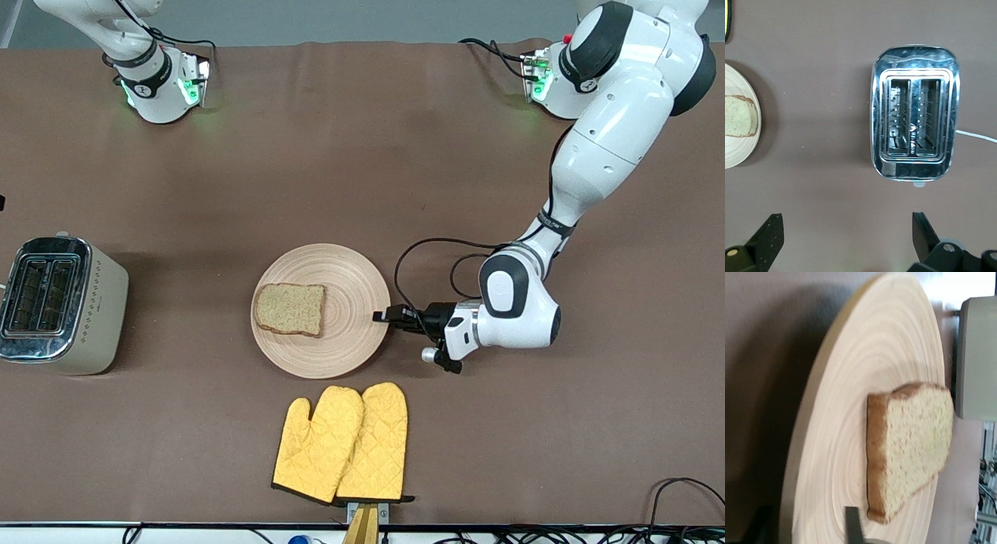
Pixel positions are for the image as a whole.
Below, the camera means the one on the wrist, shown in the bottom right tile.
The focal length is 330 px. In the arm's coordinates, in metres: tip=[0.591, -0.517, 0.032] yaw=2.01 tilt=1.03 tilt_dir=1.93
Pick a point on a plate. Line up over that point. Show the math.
Plate: at (835, 461)
Spot straight below the gripper: (803, 535)
Gap right in the picture: about 0.067 m
Gap up in the picture: about 0.018 m
Picture right, in the arm's axes = (cos(yaw), sin(yaw)) = (cos(2.01), sin(2.01)) = (-0.425, 0.905)
Picture up, in the arm's axes = (-sin(yaw), cos(yaw)) = (-0.905, -0.425)
Move = gap right * picture right + gap up * picture up = 0.067 * (-0.425, 0.905) + 0.018 * (-0.905, -0.425) = (-0.045, 0.053) m
Target = tip + move = (0.591, -0.517) + (-0.045, 0.053) = (0.546, -0.464) m
Length of the move = sqrt((-0.045)^2 + 0.053^2) = 0.070 m
Already lined up (within 0.02 m)? 0.070 >= 0.02, so no
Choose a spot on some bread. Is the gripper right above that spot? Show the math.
Bread: at (910, 444)
Spot straight below the gripper: (803, 535)
Gap right in the picture: about 0.168 m
Gap up in the picture: about 0.010 m
Picture right, in the arm's axes = (cos(yaw), sin(yaw)) = (cos(2.01), sin(2.01)) = (-0.425, 0.905)
Picture up, in the arm's axes = (-sin(yaw), cos(yaw)) = (-0.905, -0.425)
Move = gap right * picture right + gap up * picture up = 0.168 * (-0.425, 0.905) + 0.010 * (-0.905, -0.425) = (-0.080, 0.148) m
Target = tip + move = (0.591, -0.517) + (-0.080, 0.148) = (0.511, -0.369) m
Length of the move = sqrt((-0.080)^2 + 0.148^2) = 0.168 m
Lined up (within 0.02 m)? 0.168 >= 0.02, so no
